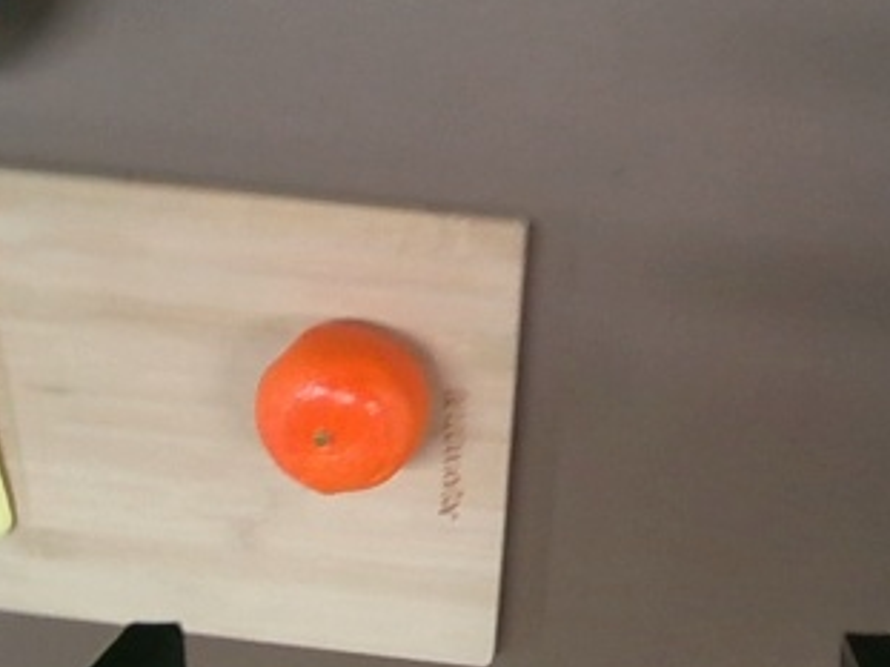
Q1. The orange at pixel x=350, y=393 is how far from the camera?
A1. 0.471 metres

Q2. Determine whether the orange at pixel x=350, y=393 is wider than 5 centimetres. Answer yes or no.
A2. yes

